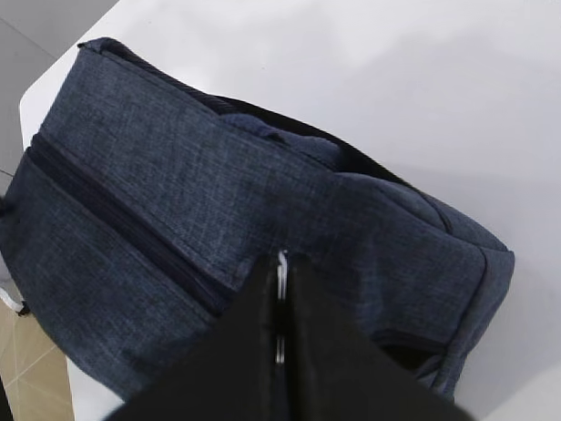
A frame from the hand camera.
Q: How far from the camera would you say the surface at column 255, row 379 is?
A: roughly 6.8 cm
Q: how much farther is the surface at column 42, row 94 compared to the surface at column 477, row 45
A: roughly 34.8 cm
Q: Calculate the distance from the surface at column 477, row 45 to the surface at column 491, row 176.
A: roughly 11.2 cm
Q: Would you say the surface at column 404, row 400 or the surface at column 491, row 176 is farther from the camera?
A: the surface at column 491, row 176
